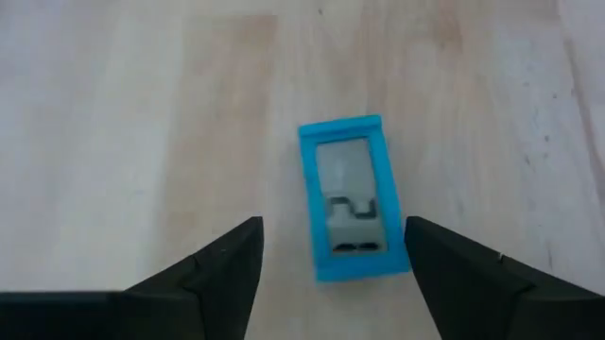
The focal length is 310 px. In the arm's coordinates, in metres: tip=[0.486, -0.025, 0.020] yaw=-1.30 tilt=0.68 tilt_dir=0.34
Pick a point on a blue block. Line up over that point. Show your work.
Blue block: at (352, 196)
Going straight down, the gripper lands at: (332, 230)
Error right in the image ~ 0.008 m
Error up in the image ~ 0.013 m
Image right, in the arm's axes = (cos(yaw), sin(yaw)) = (cos(-1.30), sin(-1.30)) = (0.267, -0.964)
Image up, in the arm's axes = (-sin(yaw), cos(yaw)) = (0.964, 0.267)
Move = error right * image right + error up * image up = 0.008 * (0.267, -0.964) + 0.013 * (0.964, 0.267) = (0.015, -0.004) m
New position = tip + move = (0.486, -0.025) + (0.015, -0.004) = (0.501, -0.029) m
Length of the move = sqrt(0.015**2 + (-0.004)**2) = 0.016 m
Already lined up (within 0.02 m)? 0.016 < 0.02, so yes
